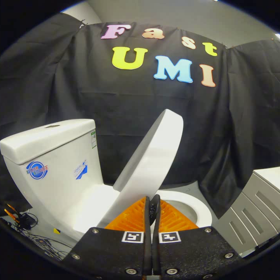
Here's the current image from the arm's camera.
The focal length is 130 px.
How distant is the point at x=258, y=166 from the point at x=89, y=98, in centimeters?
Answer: Roughly 149cm.
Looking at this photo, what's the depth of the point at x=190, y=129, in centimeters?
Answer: Roughly 106cm.
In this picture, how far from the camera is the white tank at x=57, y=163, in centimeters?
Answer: Roughly 22cm.
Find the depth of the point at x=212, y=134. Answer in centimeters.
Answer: Roughly 108cm.
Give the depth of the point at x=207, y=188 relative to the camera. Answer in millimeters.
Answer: Roughly 1009mm.
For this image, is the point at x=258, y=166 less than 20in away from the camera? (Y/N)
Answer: N.
